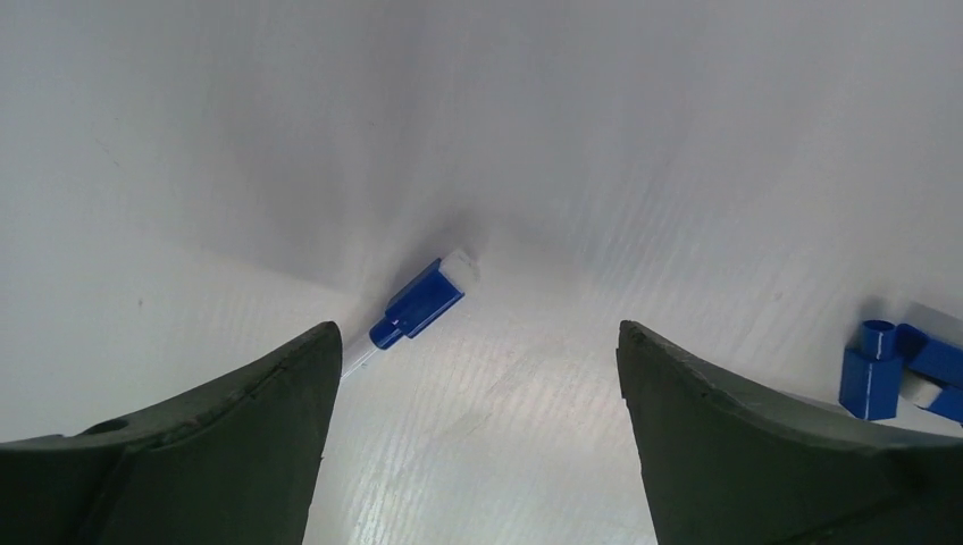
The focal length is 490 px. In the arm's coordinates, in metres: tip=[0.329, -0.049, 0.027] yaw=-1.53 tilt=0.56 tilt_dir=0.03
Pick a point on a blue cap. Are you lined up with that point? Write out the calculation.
Blue cap: at (426, 298)
Going straight down, the gripper lands at: (478, 309)
Gap right in the image: about -0.017 m
Gap up in the image: about 0.007 m
Image right, in the arm's axes = (cos(yaw), sin(yaw)) = (cos(-1.53), sin(-1.53)) = (0.041, -0.999)
Image up, in the arm's axes = (-sin(yaw), cos(yaw)) = (0.999, 0.041)
Move = gap right * image right + gap up * image up = -0.017 * (0.041, -0.999) + 0.007 * (0.999, 0.041) = (0.006, 0.017) m
Target = tip + move = (0.329, -0.049) + (0.006, 0.017) = (0.335, -0.032) m
Length of the move = sqrt(0.006^2 + 0.017^2) = 0.018 m
Lined up (within 0.02 m)? 0.018 < 0.02, so yes
